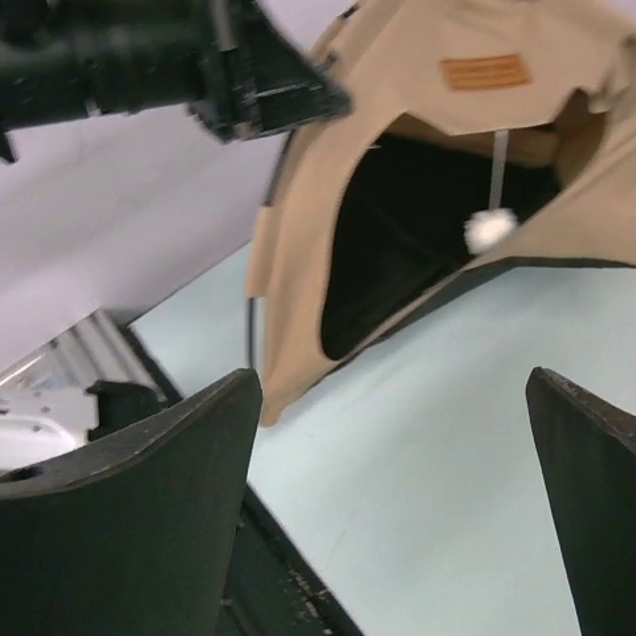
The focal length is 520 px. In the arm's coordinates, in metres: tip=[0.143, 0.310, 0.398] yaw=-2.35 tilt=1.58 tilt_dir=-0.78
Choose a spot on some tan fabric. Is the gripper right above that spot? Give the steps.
Tan fabric: pixel (571, 45)
Going straight down, the gripper lands at: (474, 621)
Error right in the picture: about 0.124 m
Error up in the picture: about 0.328 m
Picture right, in the arm's axes = (cos(yaw), sin(yaw)) = (cos(-2.35), sin(-2.35)) = (-0.703, -0.711)
Picture up, in the arm's axes = (-sin(yaw), cos(yaw)) = (0.711, -0.703)
Move = error right * picture right + error up * picture up = 0.124 * (-0.703, -0.711) + 0.328 * (0.711, -0.703) = (0.146, -0.319) m
New position = tip + move = (0.143, 0.310) + (0.146, -0.319) = (0.289, -0.009) m
Length of the move = sqrt(0.146^2 + (-0.319)^2) = 0.351 m
Lined up (within 0.02 m)? 0.351 >= 0.02, so no
